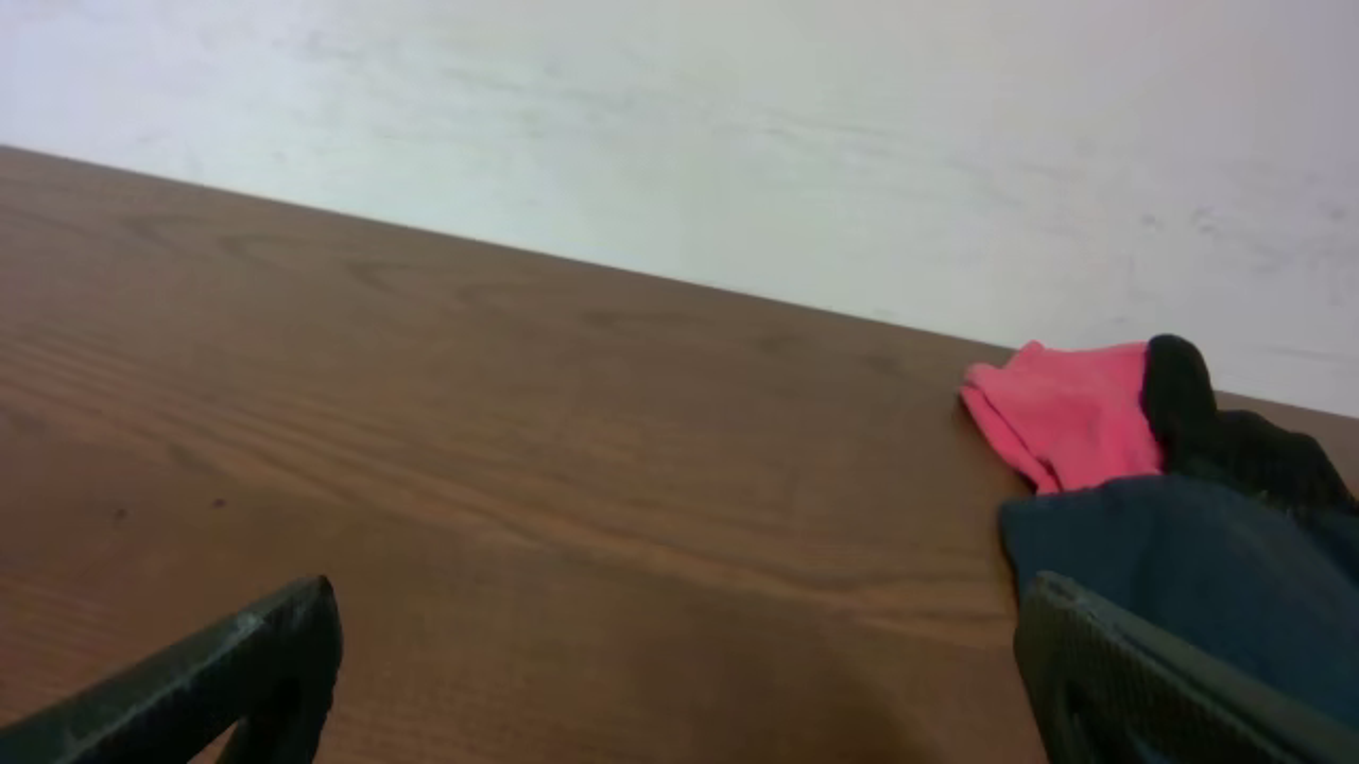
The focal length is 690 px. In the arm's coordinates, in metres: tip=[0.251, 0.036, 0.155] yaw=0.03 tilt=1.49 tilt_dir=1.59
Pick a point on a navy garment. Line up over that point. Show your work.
Navy garment: pixel (1177, 548)
Going straight down, the gripper lands: below the picture
Error right in the picture ≈ 0.250 m
Error up in the picture ≈ 0.178 m
Picture right, in the arm's axes = (cos(yaw), sin(yaw)) = (cos(0.03), sin(0.03)) = (1.000, 0.030)
Picture up, in the arm's axes = (-sin(yaw), cos(yaw)) = (-0.030, 1.000)
Move = error right * picture right + error up * picture up = 0.250 * (1.000, 0.030) + 0.178 * (-0.030, 1.000) = (0.245, 0.185) m
New position = tip + move = (0.251, 0.036) + (0.245, 0.185) = (0.496, 0.221) m
Length of the move = sqrt(0.245^2 + 0.185^2) = 0.307 m
Lined up to begin with (within 0.02 m)? 0.307 >= 0.02, so no
